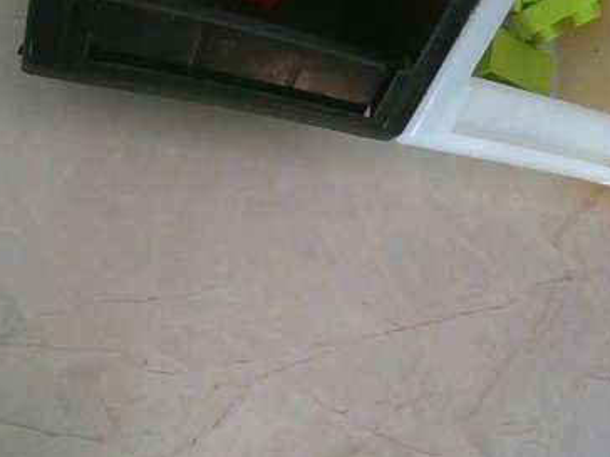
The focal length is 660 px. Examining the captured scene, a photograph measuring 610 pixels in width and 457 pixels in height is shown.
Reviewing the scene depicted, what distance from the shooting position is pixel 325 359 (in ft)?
0.766

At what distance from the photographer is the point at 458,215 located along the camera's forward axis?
27.1cm

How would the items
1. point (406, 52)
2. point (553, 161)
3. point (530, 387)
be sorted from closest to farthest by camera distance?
point (406, 52), point (553, 161), point (530, 387)

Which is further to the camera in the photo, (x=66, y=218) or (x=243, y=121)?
(x=243, y=121)

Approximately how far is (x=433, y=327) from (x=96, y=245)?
0.431ft

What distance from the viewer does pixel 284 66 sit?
196 mm

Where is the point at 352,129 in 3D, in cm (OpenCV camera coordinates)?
(1.6, -3.3, 21.8)

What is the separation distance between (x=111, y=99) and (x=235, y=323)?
3.26 inches

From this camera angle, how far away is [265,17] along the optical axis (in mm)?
236

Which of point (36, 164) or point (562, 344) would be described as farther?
point (562, 344)

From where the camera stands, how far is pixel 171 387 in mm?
207

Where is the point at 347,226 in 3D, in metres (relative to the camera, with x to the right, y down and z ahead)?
(0.016, -0.001, 0.245)

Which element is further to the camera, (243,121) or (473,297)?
(473,297)

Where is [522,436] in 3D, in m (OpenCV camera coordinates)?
(0.091, 0.087, 0.271)

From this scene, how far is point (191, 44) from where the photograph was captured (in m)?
0.183

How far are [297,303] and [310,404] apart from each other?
35mm

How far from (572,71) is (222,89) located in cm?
18.1

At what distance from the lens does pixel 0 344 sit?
0.610 ft

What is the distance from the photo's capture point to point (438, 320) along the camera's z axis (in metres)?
0.259

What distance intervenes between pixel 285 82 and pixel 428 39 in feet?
0.149

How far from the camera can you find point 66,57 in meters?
0.172

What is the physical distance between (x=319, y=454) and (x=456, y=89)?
13.3 centimetres

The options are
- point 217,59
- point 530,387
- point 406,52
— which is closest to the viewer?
point 217,59
